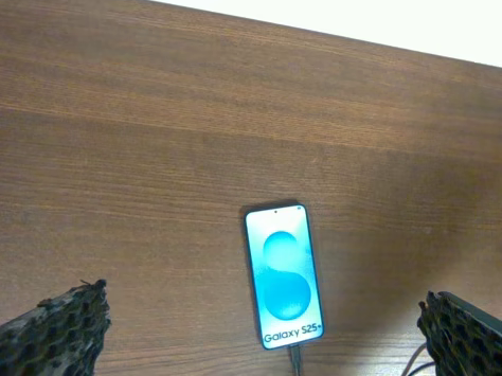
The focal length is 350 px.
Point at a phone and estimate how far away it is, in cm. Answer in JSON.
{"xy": [276, 226], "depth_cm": 39.8}
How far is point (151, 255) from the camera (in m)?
0.372
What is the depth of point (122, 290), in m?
0.361
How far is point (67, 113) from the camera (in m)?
0.366
